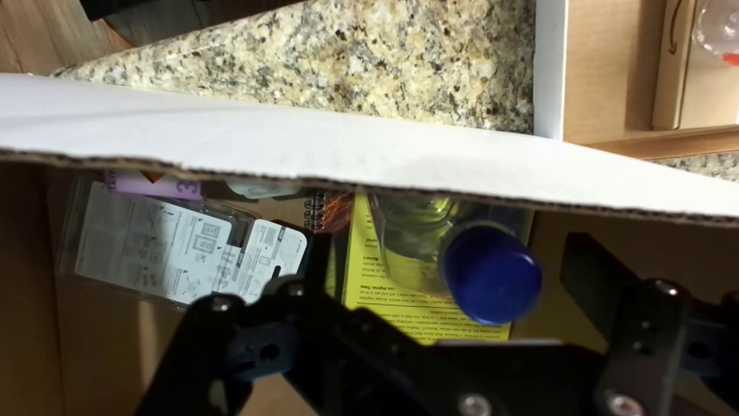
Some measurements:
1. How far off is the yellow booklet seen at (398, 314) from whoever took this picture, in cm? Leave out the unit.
34.3
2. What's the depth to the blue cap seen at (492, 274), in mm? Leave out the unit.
135
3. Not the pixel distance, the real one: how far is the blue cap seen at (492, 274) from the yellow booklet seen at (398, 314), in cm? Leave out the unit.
21.8
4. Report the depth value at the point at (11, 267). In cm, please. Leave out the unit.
30.4
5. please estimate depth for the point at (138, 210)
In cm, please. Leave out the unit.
31.8
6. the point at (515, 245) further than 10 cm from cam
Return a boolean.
true
